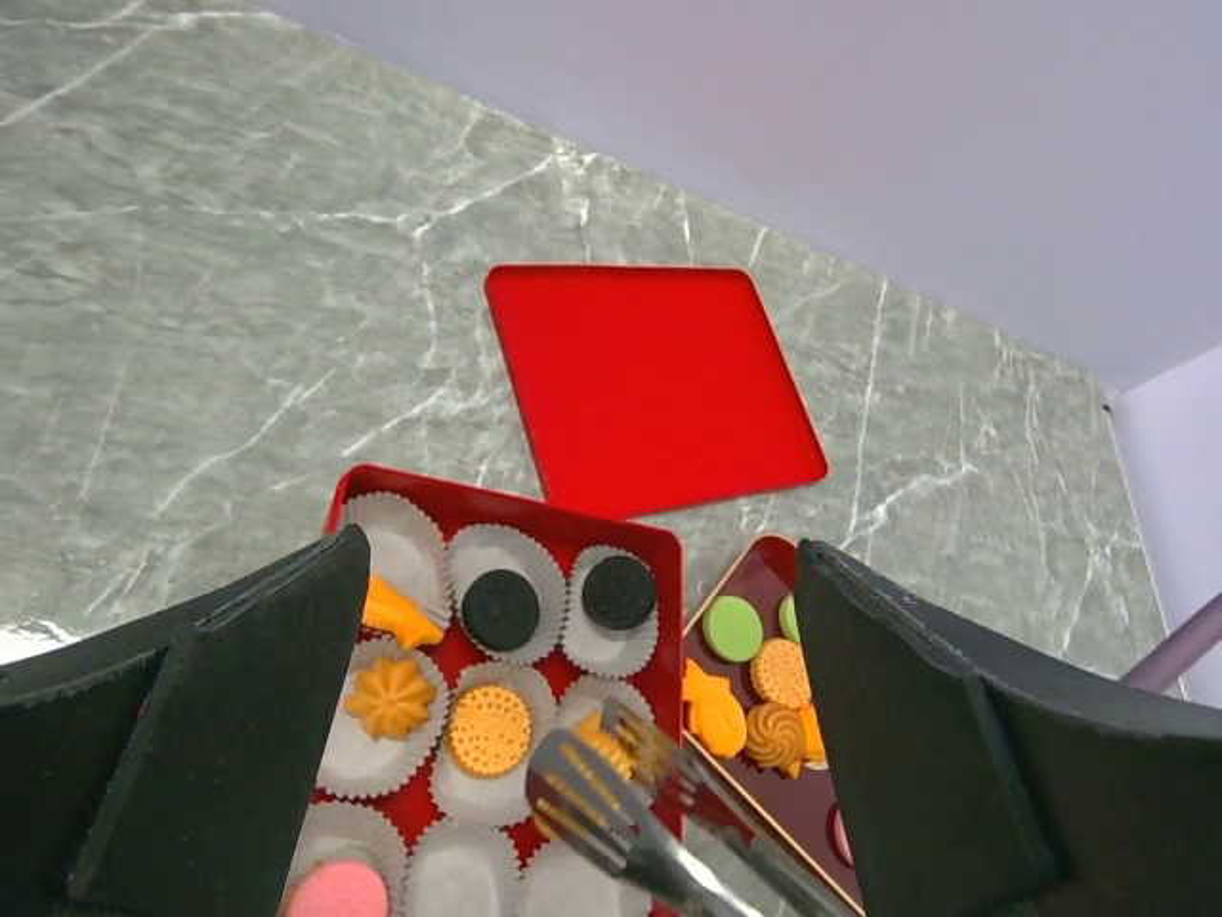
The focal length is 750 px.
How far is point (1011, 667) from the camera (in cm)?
8.3
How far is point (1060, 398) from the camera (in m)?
0.824
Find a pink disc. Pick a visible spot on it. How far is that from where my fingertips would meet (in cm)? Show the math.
Where the fingertips would meet: pixel (578, 552), depth ≈ 14.9 cm
Pink disc: pixel (350, 889), depth ≈ 33.8 cm
Ahead = object depth - fingertip depth = 33.8 - 14.9 = 18.9 cm
Right of the fingertips ≈ -11.2 cm
Down from the fingertips ≈ 17.7 cm
Straight-line distance = √(ahead² + right² + down²) = √(18.9² + (-11.2)² + 17.7²) = 28.2 cm
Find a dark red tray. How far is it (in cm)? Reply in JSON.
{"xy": [455, 505], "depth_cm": 42.1}
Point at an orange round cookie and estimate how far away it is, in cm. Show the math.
Position in the image: (778, 669)
Edge pixels: (769, 639), (786, 705)
Apparent span = √((786 - 769)² + (705 - 639)²) = 68 px
Physical span ≈ 4.4 cm
Depth = focal length · physical span / apparent span = 750 · 4.4 / 68 = 48.5 cm
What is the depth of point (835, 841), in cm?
47.6
